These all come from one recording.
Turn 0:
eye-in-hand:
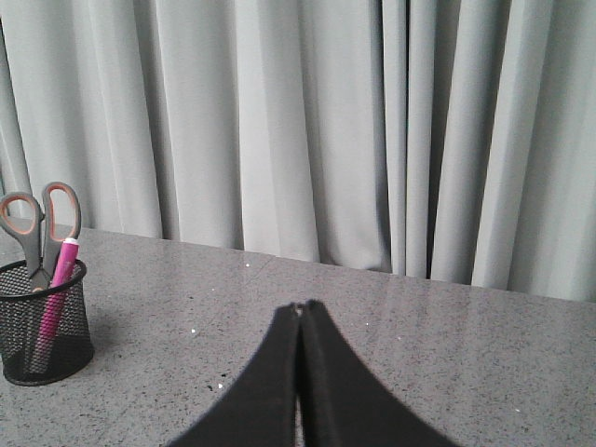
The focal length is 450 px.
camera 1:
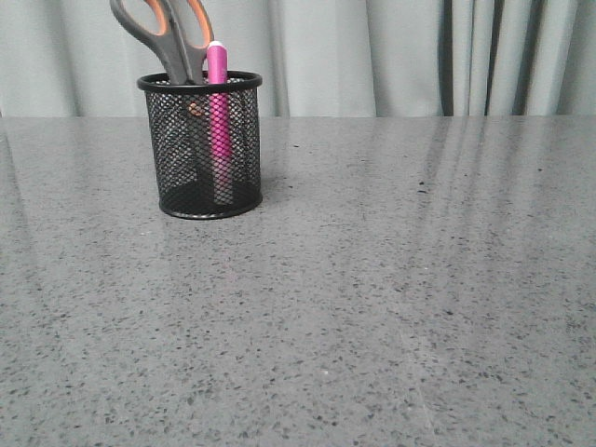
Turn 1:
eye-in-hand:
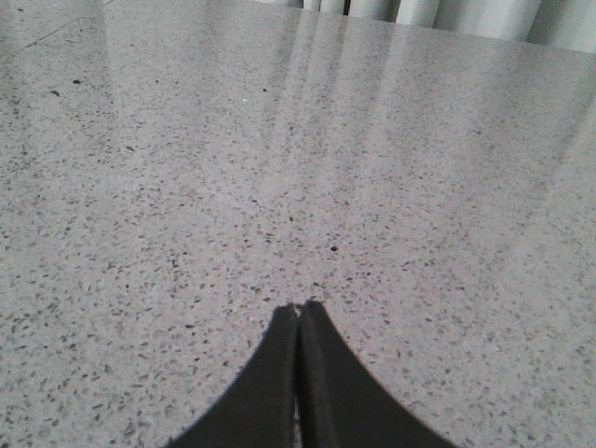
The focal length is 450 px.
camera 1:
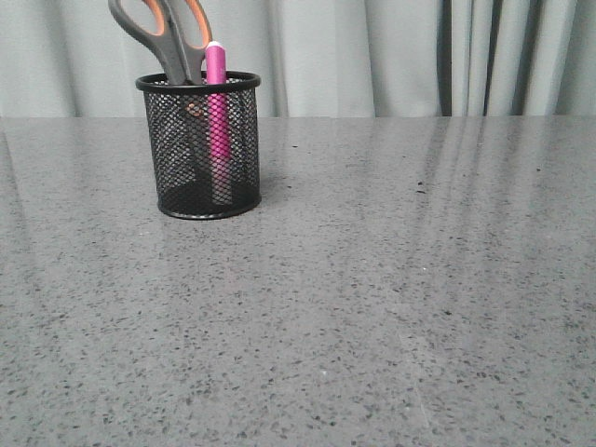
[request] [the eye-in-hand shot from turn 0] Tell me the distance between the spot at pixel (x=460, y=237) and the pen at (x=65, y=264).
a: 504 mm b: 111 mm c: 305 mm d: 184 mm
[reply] a
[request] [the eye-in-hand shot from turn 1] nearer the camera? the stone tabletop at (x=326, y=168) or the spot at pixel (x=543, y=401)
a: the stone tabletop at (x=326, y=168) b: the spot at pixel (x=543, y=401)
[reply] b
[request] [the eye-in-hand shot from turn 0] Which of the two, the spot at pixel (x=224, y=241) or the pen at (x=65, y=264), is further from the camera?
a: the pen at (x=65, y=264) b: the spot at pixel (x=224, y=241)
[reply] b
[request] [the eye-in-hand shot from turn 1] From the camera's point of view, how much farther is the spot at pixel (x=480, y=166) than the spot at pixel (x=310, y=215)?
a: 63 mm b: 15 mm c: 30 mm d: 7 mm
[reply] a
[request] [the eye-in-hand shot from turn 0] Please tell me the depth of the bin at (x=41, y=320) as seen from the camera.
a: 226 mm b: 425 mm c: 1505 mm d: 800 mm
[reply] b
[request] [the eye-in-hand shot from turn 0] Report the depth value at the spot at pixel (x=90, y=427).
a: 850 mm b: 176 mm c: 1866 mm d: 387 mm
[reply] d
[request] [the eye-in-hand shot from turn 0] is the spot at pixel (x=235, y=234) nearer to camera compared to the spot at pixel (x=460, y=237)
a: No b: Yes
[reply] a
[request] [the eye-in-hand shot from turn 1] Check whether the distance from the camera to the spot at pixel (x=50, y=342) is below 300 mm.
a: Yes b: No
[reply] a
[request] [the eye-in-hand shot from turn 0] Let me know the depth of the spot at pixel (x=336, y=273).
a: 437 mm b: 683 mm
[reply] b
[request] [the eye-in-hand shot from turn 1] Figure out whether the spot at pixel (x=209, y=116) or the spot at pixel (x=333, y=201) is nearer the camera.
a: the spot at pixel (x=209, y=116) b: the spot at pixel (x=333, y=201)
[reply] b
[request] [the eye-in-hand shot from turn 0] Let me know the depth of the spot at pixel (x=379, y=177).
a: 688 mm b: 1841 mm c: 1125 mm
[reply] a
